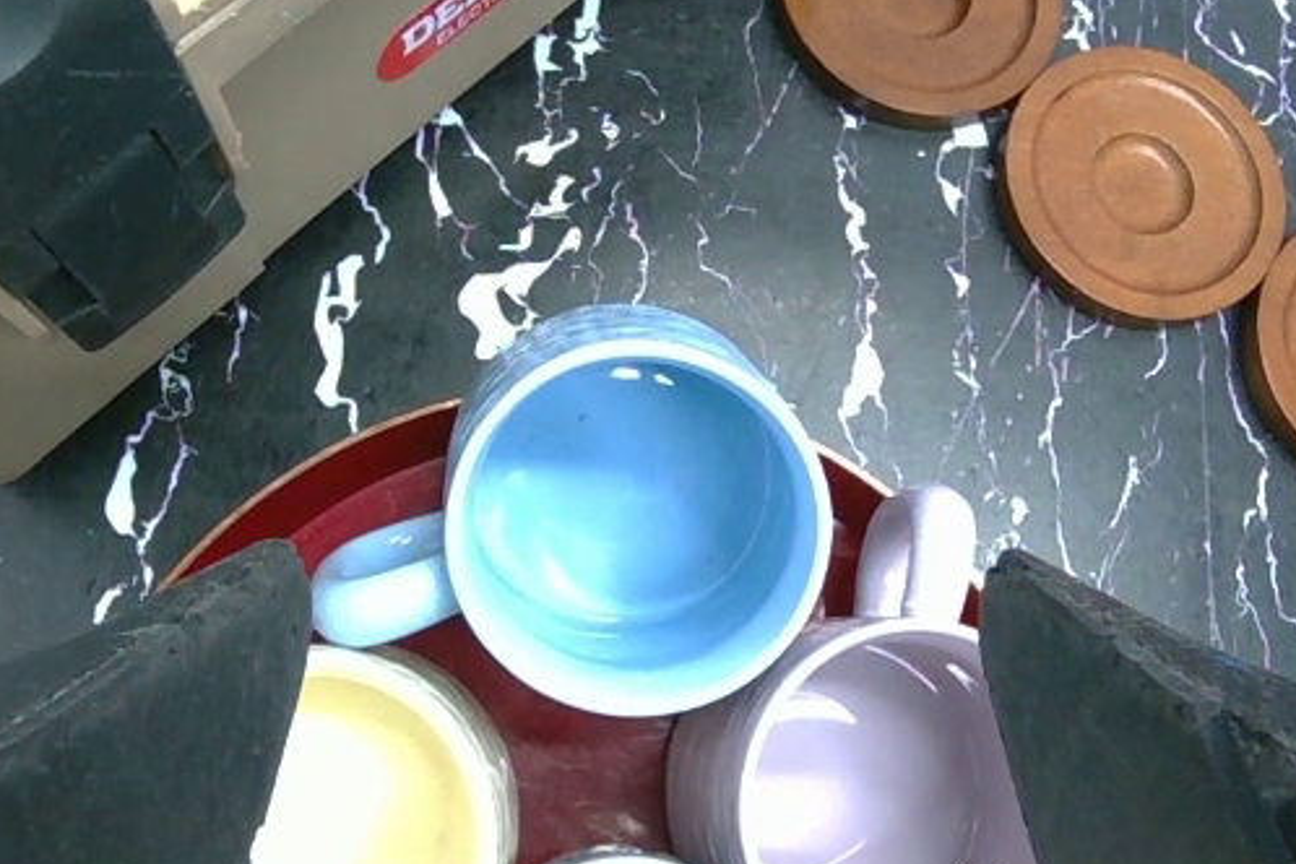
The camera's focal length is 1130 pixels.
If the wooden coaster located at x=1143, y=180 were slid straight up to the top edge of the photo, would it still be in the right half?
Yes.
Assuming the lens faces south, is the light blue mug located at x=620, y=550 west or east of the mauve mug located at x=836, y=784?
East.
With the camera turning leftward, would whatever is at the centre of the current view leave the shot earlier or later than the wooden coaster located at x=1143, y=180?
Later.
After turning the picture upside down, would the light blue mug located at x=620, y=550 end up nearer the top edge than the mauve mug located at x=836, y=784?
No.
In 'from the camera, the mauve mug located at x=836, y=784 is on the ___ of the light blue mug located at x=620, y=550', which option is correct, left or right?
Right.
